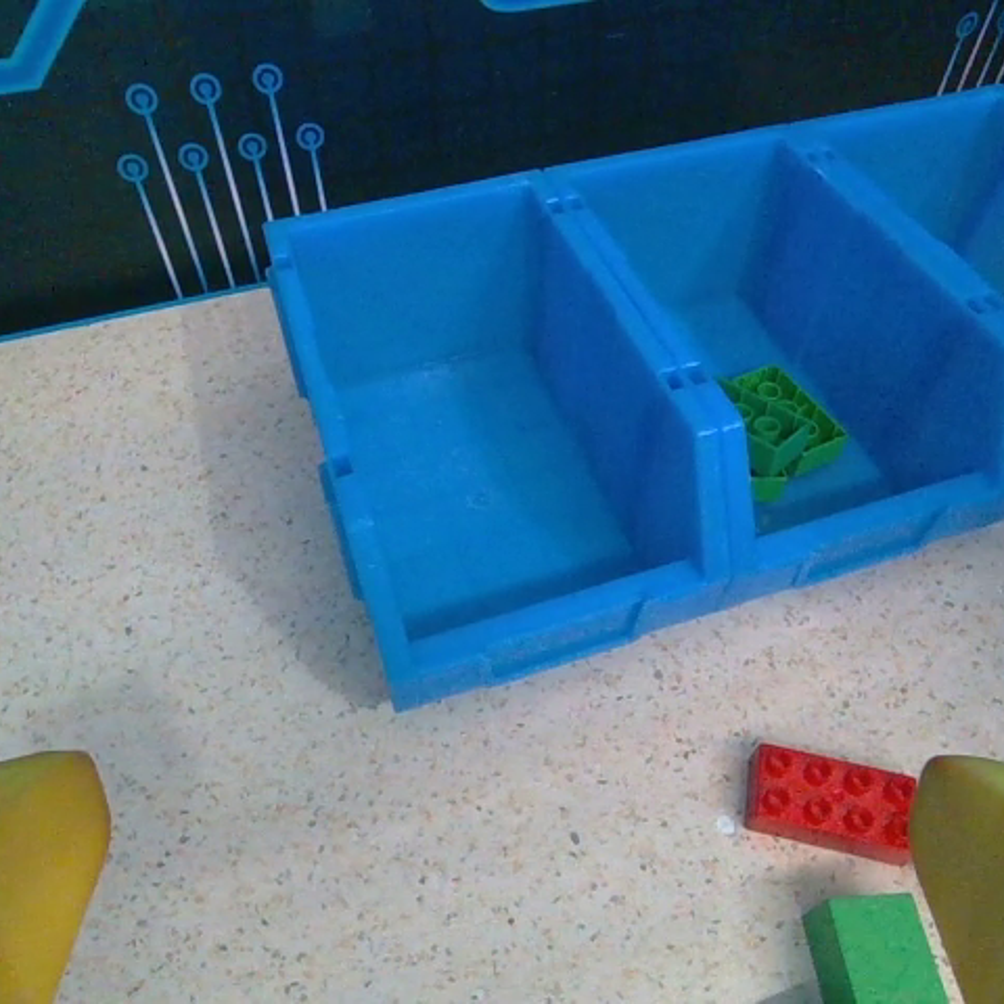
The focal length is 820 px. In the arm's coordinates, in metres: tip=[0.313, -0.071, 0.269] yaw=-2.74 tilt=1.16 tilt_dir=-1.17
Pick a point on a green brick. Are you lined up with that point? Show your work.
Green brick: at (864, 940)
Where the gripper would land if lowered straight down: below the picture
Gap right in the picture ~ 0.131 m
Gap up in the picture ~ 0.031 m
Picture right, in the arm's axes = (cos(yaw), sin(yaw)) = (cos(-2.74), sin(-2.74)) = (-0.920, -0.391)
Picture up, in the arm's axes = (-sin(yaw), cos(yaw)) = (0.391, -0.920)
Move = gap right * picture right + gap up * picture up = 0.131 * (-0.920, -0.391) + 0.031 * (0.391, -0.920) = (-0.108, -0.080) m
Goal = tip + move = (0.313, -0.071) + (-0.108, -0.080) = (0.205, -0.151) m
Distance to move = sqrt((-0.108)**2 + (-0.080)**2) = 0.134 m
Lined up (within 0.02 m)? 0.134 >= 0.02, so no
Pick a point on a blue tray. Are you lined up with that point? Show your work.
Blue tray: at (513, 346)
Where the gripper would land if lowered straight down: below the picture
Gap right in the picture ~ 0.007 m
Gap up in the picture ~ 0.363 m
Picture right, in the arm's axes = (cos(yaw), sin(yaw)) = (cos(-2.74), sin(-2.74)) = (-0.920, -0.391)
Picture up, in the arm's axes = (-sin(yaw), cos(yaw)) = (0.391, -0.920)
Move = gap right * picture right + gap up * picture up = 0.007 * (-0.920, -0.391) + 0.363 * (0.391, -0.920) = (0.135, -0.337) m
Goal = tip + move = (0.313, -0.071) + (0.135, -0.337) = (0.448, -0.408) m
Distance to move = sqrt(0.135**2 + (-0.337)**2) = 0.363 m
Lined up (within 0.02 m)? 0.363 >= 0.02, so no
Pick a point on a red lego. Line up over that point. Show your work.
Red lego: at (814, 800)
Where the gripper would land if lowered straight down: below the picture
Gap right in the picture ~ 0.128 m
Gap up in the picture ~ 0.084 m
Picture right, in the arm's axes = (cos(yaw), sin(yaw)) = (cos(-2.74), sin(-2.74)) = (-0.920, -0.391)
Picture up, in the arm's axes = (-sin(yaw), cos(yaw)) = (0.391, -0.920)
Move = gap right * picture right + gap up * picture up = 0.128 * (-0.920, -0.391) + 0.084 * (0.391, -0.920) = (-0.085, -0.127) m
Goal = tip + move = (0.313, -0.071) + (-0.085, -0.127) = (0.228, -0.198) m
Distance to move = sqrt((-0.085)**2 + (-0.127)**2) = 0.153 m
Lined up to begin with (within 0.02 m)? 0.153 >= 0.02, so no
